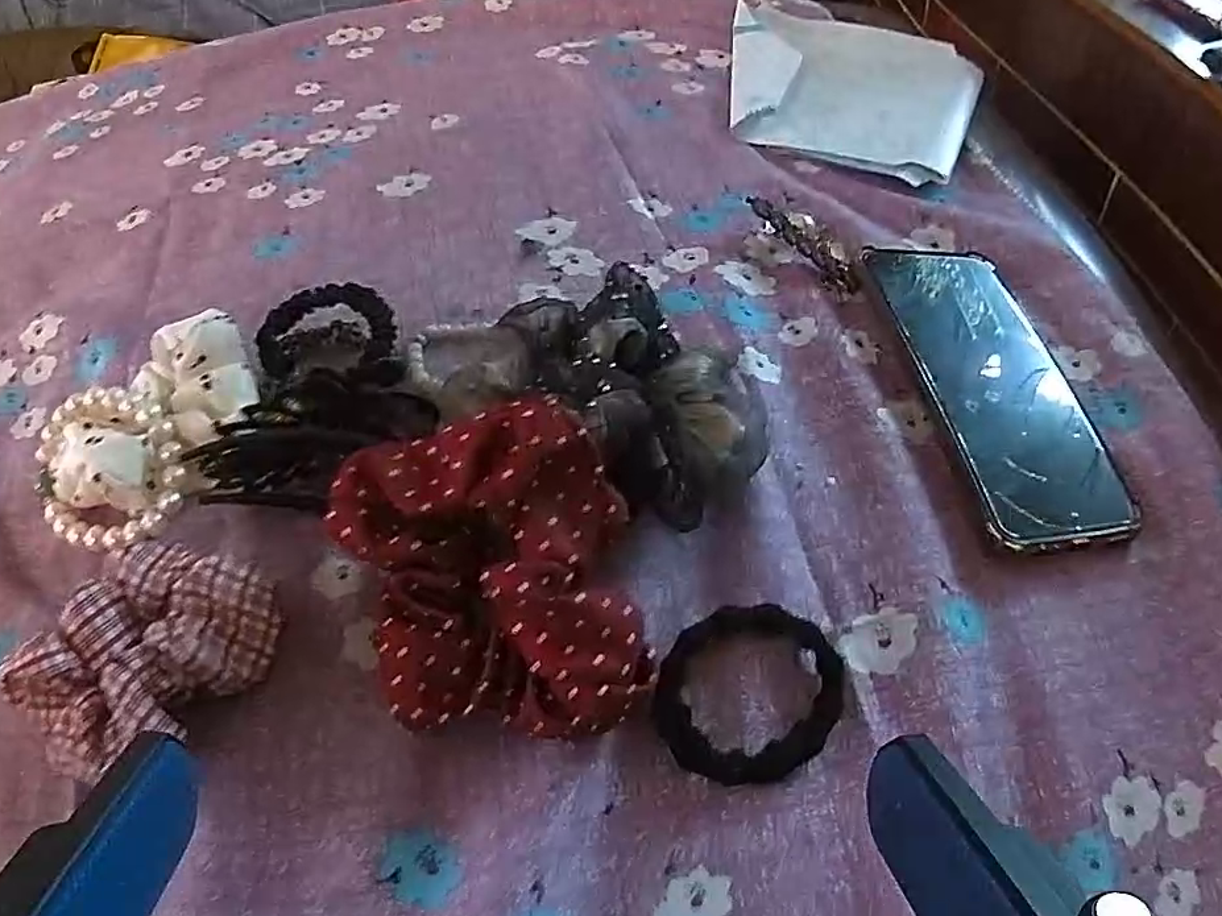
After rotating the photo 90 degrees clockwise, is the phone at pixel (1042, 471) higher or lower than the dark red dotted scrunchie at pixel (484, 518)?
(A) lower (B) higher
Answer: (A)
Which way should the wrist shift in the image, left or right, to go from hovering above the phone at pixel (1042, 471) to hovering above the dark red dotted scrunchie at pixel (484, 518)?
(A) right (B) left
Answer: (B)
